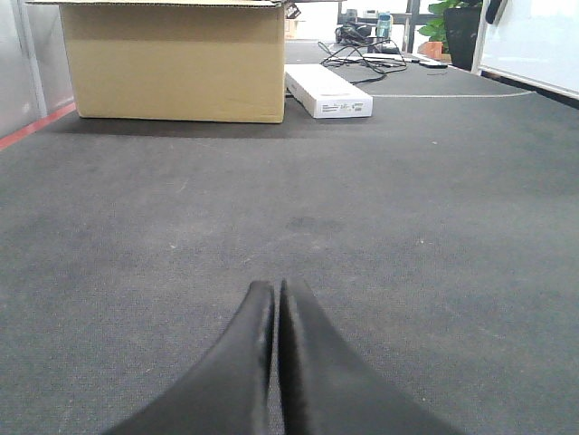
Input: How far away does the point at [163, 179] sit from the point where this was shot? Use millimeters. Leave out the unit.
Output: 677
Input: What's the distance from my viewpoint to the point at [201, 46]? Use millimeters. Leave out the unit.
Output: 923
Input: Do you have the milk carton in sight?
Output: no
Input: Out of the point at [484, 38] and the cardboard box located at [176, 62], which is closer in? If something is missing from the image, reply "skip".
Output: cardboard box located at [176, 62]
Input: At which pixel can you see the flat white carton, and how far away, in millimeters? If something is missing from the image, reply "skip".
Output: [327, 90], 1125 mm
